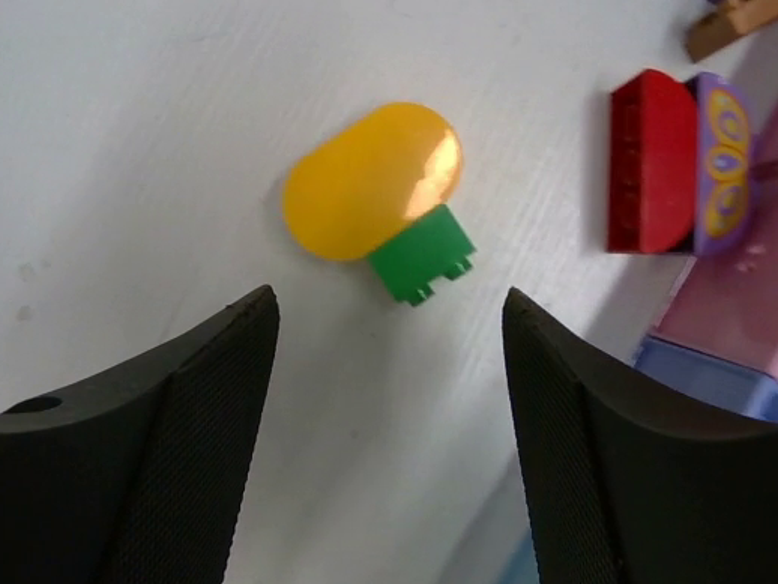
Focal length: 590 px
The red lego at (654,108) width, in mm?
33
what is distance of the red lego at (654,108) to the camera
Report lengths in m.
0.199
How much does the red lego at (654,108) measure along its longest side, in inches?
2.4
